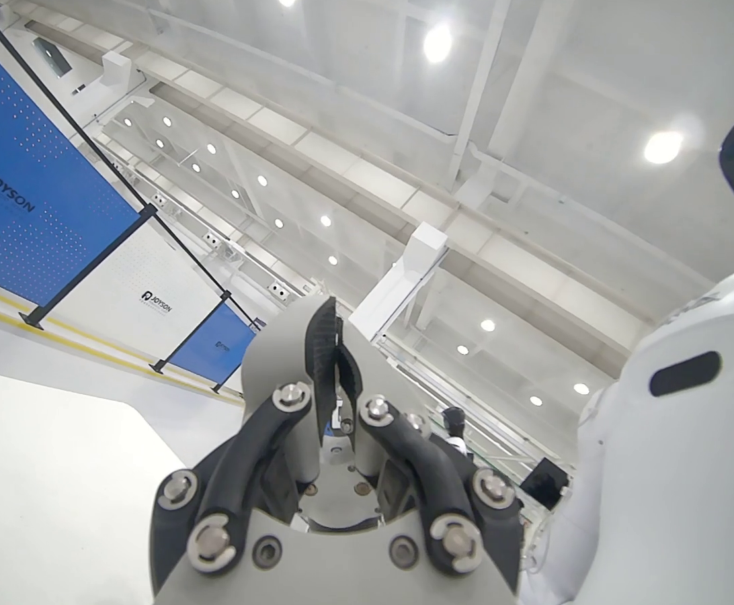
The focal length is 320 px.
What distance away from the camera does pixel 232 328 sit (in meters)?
3.921

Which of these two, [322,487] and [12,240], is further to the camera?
[12,240]

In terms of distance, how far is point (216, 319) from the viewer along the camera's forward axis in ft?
11.811

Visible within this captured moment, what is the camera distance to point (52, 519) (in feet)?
0.963

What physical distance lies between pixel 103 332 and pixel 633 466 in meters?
3.270

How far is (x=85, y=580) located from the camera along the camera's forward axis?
0.263m

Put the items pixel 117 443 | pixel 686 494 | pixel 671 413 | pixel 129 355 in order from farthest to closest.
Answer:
pixel 129 355, pixel 117 443, pixel 671 413, pixel 686 494

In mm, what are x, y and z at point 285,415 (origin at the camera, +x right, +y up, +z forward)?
(-24, -33, 91)

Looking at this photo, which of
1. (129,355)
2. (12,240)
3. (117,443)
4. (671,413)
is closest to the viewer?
(671,413)

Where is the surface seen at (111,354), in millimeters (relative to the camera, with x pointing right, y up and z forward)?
(-2201, -437, 2555)

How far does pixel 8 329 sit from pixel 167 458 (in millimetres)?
1935

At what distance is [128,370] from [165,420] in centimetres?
61.9

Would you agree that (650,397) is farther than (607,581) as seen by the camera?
Yes

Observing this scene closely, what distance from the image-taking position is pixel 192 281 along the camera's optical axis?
299.0cm

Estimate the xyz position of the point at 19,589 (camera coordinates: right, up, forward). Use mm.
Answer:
(-298, -246, 205)

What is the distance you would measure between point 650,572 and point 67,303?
118.62 inches

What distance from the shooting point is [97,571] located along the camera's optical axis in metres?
0.283

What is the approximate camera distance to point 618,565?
0.210 m

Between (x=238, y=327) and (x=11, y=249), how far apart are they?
251.9 cm

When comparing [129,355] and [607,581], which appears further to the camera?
[129,355]

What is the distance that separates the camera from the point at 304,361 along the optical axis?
4.28 inches

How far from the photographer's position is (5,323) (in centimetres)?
161.6

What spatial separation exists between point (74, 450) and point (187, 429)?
2.482 meters
